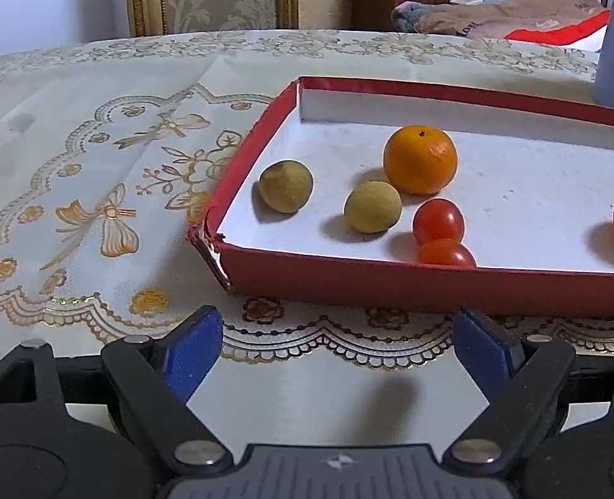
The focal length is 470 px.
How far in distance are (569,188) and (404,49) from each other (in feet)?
1.055

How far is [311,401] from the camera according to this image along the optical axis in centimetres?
16.6

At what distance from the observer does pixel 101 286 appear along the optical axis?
8.22 inches

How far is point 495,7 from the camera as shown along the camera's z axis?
114.0 centimetres

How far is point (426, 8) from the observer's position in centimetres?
107.4

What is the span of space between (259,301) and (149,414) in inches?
5.22

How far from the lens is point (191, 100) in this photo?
1.218 feet

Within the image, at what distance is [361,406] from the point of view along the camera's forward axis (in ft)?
0.537

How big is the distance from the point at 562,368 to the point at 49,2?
0.967 meters

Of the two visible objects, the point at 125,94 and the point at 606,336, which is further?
the point at 125,94

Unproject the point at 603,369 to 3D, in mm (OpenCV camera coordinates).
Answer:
(65, 29, 88)

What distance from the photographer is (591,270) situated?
210 mm

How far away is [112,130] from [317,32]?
336 mm

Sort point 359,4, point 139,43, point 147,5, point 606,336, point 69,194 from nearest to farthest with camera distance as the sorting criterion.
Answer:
point 606,336 < point 69,194 < point 139,43 < point 147,5 < point 359,4

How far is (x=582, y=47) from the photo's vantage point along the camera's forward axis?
1.111 meters

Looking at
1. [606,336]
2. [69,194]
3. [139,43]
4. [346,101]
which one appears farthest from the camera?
[139,43]

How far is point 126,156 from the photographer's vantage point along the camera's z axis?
31.2 centimetres

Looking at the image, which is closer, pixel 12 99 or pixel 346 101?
pixel 346 101

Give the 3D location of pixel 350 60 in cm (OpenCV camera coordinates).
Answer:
(4.5, -19.8, 47.0)

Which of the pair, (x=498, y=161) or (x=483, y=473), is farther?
(x=498, y=161)

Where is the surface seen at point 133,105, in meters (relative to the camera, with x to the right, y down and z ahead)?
(-0.157, -0.125, 0.388)

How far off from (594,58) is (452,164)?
47.9cm

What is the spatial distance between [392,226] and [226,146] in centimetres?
13.9
